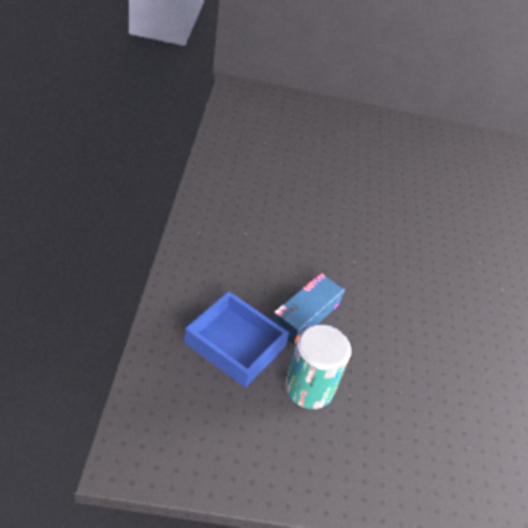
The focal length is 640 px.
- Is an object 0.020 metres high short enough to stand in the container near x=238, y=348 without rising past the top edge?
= Yes.
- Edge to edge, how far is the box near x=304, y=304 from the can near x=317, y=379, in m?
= 0.041
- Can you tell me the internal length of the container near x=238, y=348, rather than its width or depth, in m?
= 0.106
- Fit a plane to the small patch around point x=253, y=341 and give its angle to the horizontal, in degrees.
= 0
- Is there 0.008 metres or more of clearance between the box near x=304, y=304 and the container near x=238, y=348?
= Yes.
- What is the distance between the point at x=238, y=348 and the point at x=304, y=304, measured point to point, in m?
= 0.125
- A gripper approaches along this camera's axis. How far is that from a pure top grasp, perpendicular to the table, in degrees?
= 44
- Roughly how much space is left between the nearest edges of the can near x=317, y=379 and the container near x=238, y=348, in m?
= 0.035
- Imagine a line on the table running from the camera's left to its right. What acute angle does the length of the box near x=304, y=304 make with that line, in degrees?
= 49
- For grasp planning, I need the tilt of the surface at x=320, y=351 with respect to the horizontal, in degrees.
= 0
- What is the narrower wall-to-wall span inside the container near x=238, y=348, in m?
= 0.087
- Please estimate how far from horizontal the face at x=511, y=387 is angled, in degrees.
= 0
